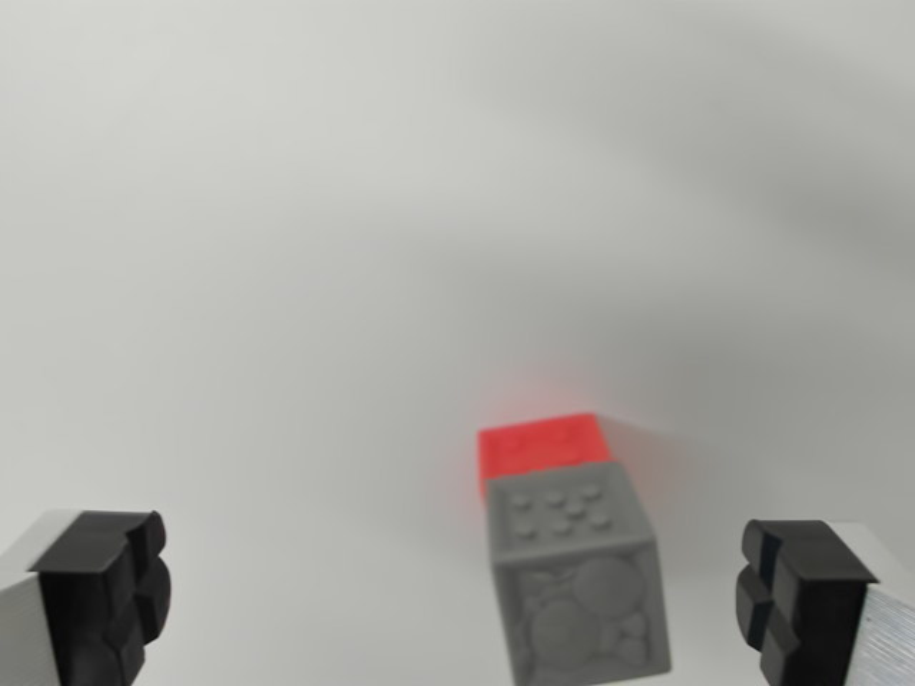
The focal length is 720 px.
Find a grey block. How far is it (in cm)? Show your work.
Position in the image: (574, 546)
Edges: (496, 588), (657, 563)
Apparent span = sqrt((657 - 496)**2 + (588 - 563)**2) = 163 px
Physical span ~ 5.2 cm
Depth = focal length * physical span / apparent span = 720 * 5.2 / 163 = 23.0 cm
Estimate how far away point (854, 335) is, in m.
0.32
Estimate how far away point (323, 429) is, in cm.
33.2
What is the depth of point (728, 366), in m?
0.32
